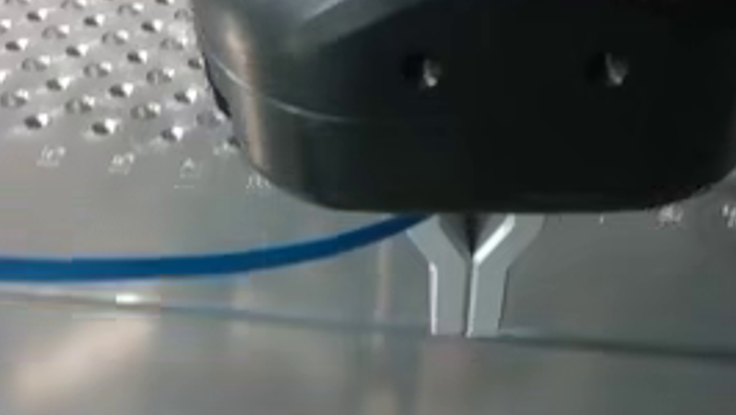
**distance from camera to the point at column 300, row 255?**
The point at column 300, row 255 has a depth from the camera of 223 millimetres.

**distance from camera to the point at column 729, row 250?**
The point at column 729, row 250 has a depth from the camera of 234 millimetres.

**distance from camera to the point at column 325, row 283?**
The point at column 325, row 283 has a depth from the camera of 215 millimetres.

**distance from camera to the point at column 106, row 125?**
The point at column 106, row 125 has a depth from the camera of 262 millimetres.

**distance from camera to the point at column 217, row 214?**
The point at column 217, row 214 has a depth from the camera of 233 millimetres.

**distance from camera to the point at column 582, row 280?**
The point at column 582, row 280 has a depth from the camera of 221 millimetres.

